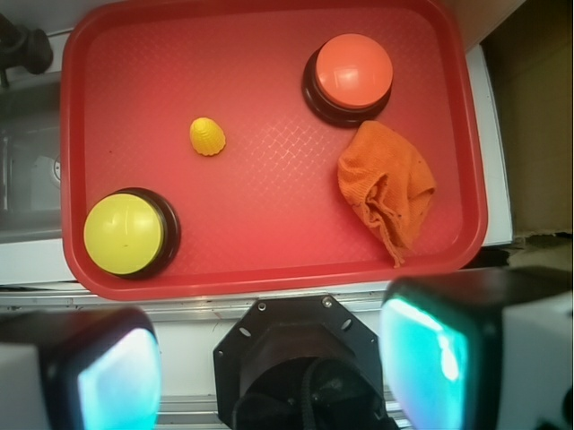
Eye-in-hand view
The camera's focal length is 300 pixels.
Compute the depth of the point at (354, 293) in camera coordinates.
30.4 cm

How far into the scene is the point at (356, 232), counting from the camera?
30.7 cm

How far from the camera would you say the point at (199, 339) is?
29.8 cm

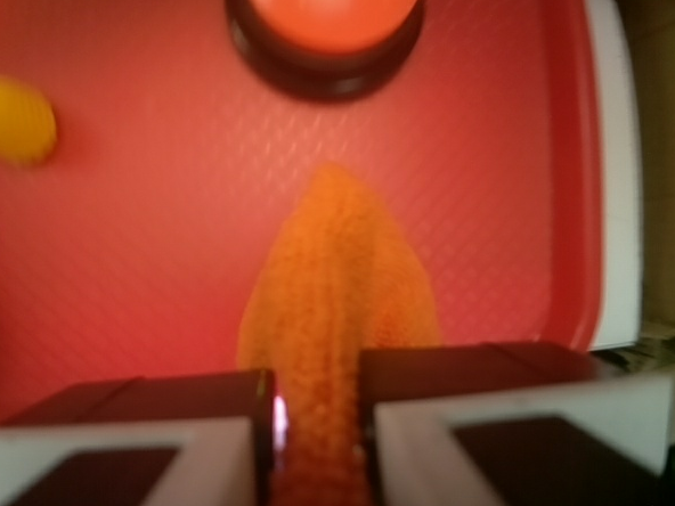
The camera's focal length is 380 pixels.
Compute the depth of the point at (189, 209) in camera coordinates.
18.4 cm

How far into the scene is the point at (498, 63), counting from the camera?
20.2 cm

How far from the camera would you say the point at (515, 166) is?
20.3 cm

